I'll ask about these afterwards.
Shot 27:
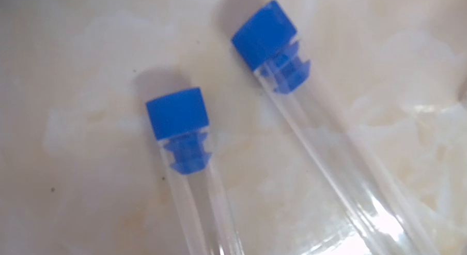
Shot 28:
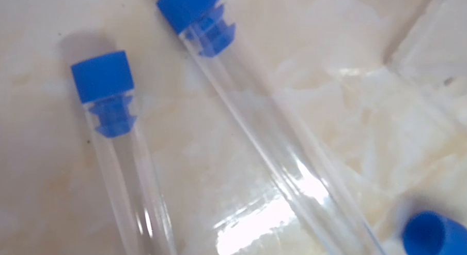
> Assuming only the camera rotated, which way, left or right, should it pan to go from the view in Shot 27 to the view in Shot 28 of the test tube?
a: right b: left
a
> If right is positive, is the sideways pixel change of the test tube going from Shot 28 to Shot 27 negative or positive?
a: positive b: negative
a
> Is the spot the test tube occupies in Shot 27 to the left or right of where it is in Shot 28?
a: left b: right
b
